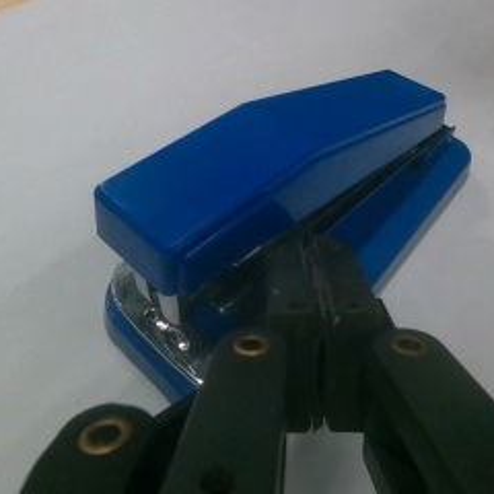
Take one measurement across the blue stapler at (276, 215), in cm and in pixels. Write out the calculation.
Real size ~ 12.0 cm
Endpoints: (105, 310), (444, 122)
Apparent size = sqrt((444 - 105)**2 + (310 - 122)**2) = 388 px
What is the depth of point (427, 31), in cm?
23.5
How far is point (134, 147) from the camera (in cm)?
17.2
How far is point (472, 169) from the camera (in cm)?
17.1
